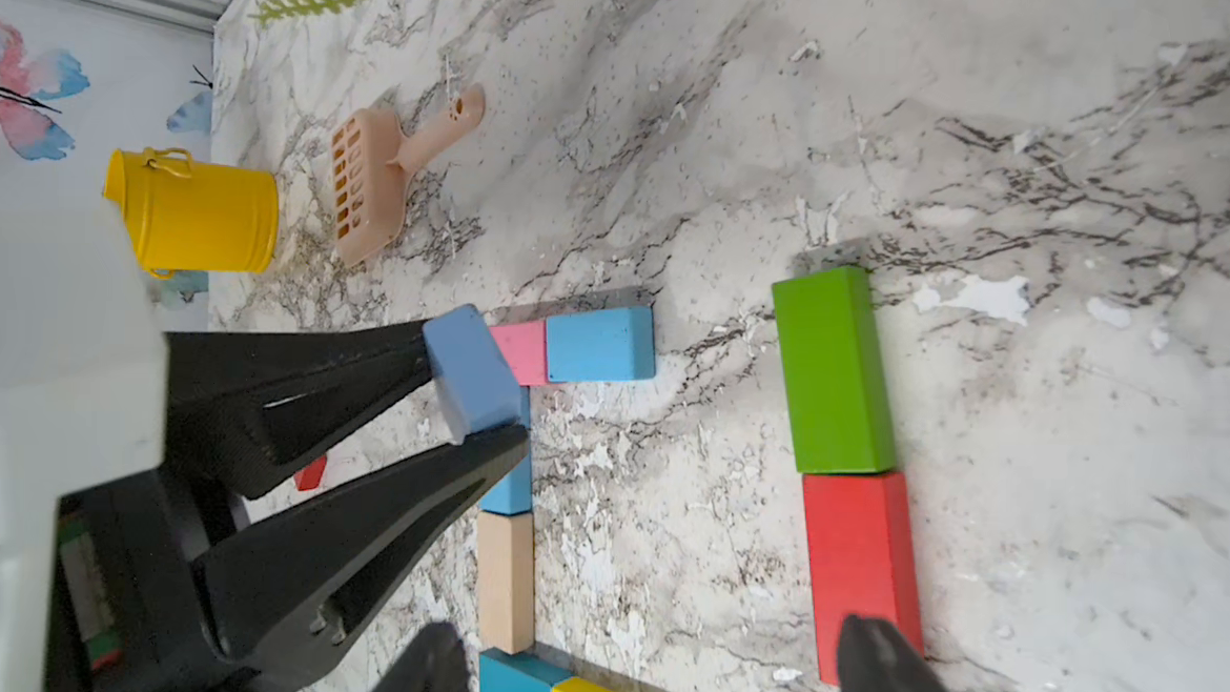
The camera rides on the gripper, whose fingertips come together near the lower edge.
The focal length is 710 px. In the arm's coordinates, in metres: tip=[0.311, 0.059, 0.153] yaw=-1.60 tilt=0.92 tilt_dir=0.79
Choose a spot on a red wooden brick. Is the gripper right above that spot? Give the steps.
Red wooden brick: pixel (863, 568)
Where the gripper would land: (1000, 500)
Error right in the picture ~ -0.036 m
Error up in the picture ~ -0.022 m
Picture right, in the arm's axes = (cos(yaw), sin(yaw)) = (cos(-1.60), sin(-1.60)) = (-0.029, -1.000)
Picture up, in the arm's axes = (-sin(yaw), cos(yaw)) = (1.000, -0.029)
Move = error right * picture right + error up * picture up = -0.036 * (-0.029, -1.000) + (-0.022) * (1.000, -0.029) = (-0.021, 0.037) m
Goal = tip + move = (0.311, 0.059) + (-0.021, 0.037) = (0.290, 0.096) m
Length of the move = sqrt((-0.021)**2 + 0.037**2) = 0.043 m
Lined up (within 0.02 m)? 0.043 >= 0.02, so no
